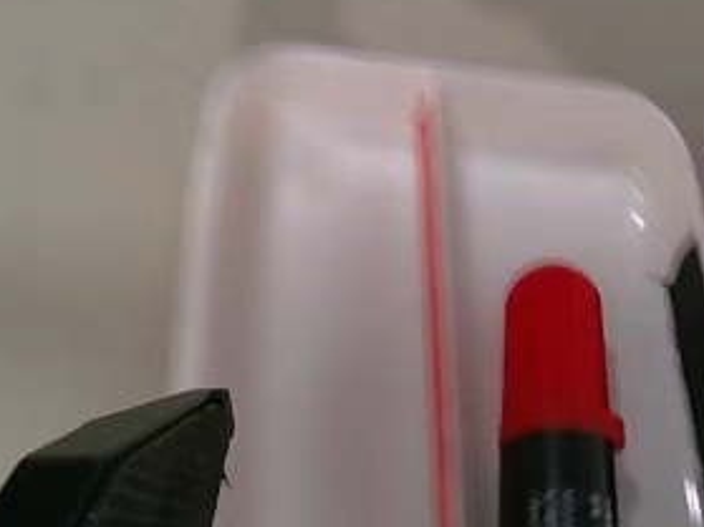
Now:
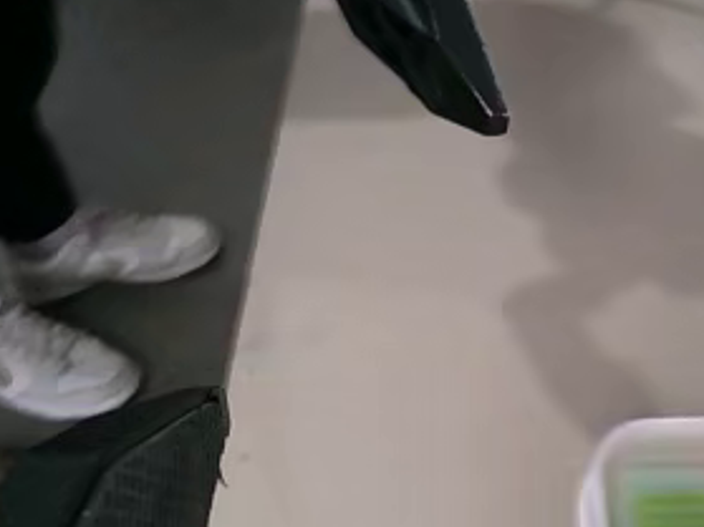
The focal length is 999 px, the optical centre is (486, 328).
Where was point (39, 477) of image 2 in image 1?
on the gripper
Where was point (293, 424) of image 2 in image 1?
out of view
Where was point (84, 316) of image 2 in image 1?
out of view
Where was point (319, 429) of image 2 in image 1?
out of view
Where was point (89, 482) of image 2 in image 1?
on the gripper
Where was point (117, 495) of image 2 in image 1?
on the gripper
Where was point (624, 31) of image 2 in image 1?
out of view
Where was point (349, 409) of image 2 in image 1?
out of view
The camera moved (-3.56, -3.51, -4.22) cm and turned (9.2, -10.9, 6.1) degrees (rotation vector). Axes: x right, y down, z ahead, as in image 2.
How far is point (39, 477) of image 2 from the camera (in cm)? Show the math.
Match in image 1: it moves with the camera, so can't triangulate
Depth by eye ≈ 7.3 cm
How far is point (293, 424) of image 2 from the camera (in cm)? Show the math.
Match in image 1: out of view, so can't triangulate
Depth by eye ≈ 23.9 cm
